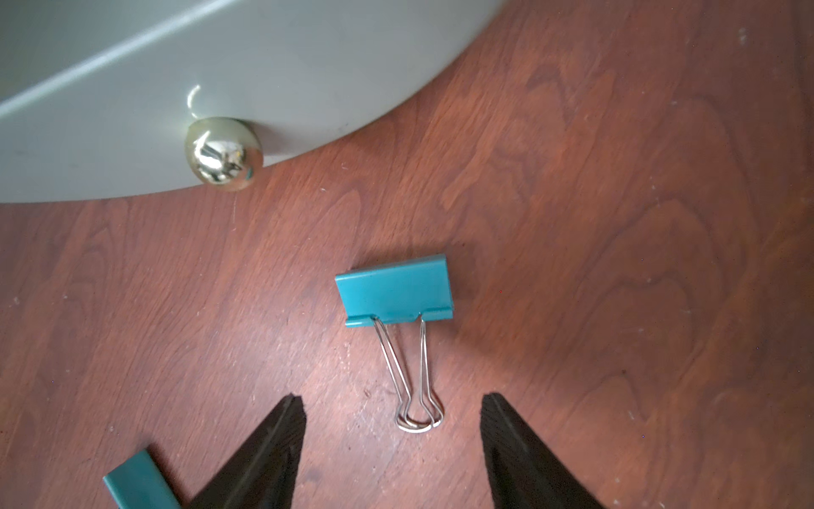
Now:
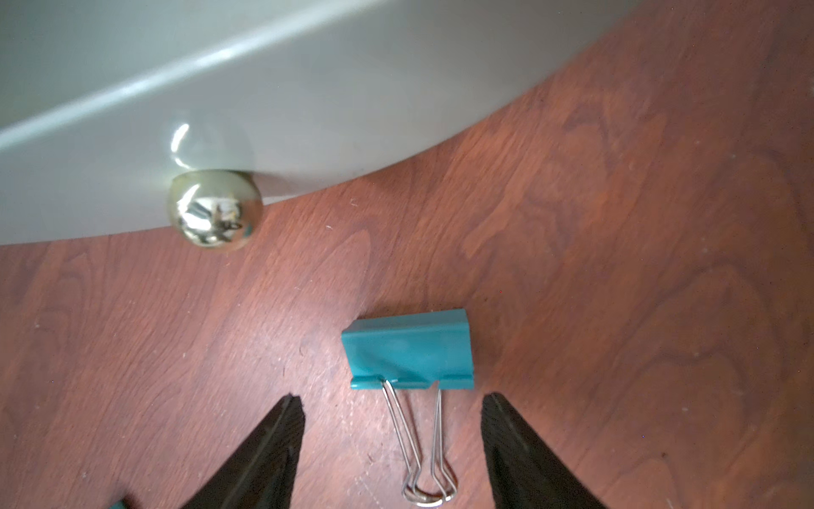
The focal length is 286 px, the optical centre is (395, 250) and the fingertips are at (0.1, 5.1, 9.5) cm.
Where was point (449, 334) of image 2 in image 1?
[430, 270]
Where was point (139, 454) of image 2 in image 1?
[160, 406]
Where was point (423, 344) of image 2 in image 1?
[408, 282]
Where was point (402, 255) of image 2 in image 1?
[389, 210]
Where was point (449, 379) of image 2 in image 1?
[431, 312]
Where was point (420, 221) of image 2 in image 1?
[403, 178]
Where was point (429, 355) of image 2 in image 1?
[414, 292]
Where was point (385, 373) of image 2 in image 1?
[376, 311]
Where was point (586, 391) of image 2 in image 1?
[554, 320]
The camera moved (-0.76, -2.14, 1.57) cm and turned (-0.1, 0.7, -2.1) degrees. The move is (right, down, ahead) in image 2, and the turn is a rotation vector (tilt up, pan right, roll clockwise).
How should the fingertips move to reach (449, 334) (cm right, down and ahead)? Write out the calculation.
Same point in image 1: (430, 270)
Lens distortion: small
With the camera's turn undone = (430, 270) rotated by (0.1, -0.7, 2.1) degrees = (426, 271)
Shift in y = 271 - 334 = -63 px
Pixels from centre = 271 - 250 = 21 px
Depth = (focal length · move down - pixels from centre · move ahead) / shift = (286 · (-2.14) - 21 · 1.57) / (-63) = (-612.04 - 32.97) / (-63) = -645.01 / (-63) = 10.2 cm
Right of the camera ≈ 1.9 cm
Down from the camera ≈ 2.8 cm
From the fingertips = (right, down, depth) - fingertips = (1.9, 2.8, 10.2) - (0.1, 5.1, 9.5) = (1.8, -2.3, 0.7) cm
Between the fingers? no
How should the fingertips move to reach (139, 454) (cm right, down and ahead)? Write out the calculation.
Same point in image 1: (160, 406)
Lens distortion: small
With the camera's turn undone = (160, 406) rotated by (0.1, -0.7, 2.1) degrees = (149, 398)
Shift in y = 398 - 454 = -56 px
Pixels from centre = 398 - 250 = 148 px
Depth = (focal length · move down - pixels from centre · move ahead) / shift = (286 · (-2.14) - 148 · 1.57) / (-56) = (-612.04 - 232.36) / (-56) = -844.4 / (-56) = 15.1 cm
Right of the camera ≈ -13.5 cm
Down from the camera ≈ 10.1 cm
From the fingertips = (right, down, depth) - fingertips = (-13.5, 10.1, 15.1) - (0.1, 5.1, 9.5) = (-13.6, 5.0, 5.6) cm
Between the fingers? no
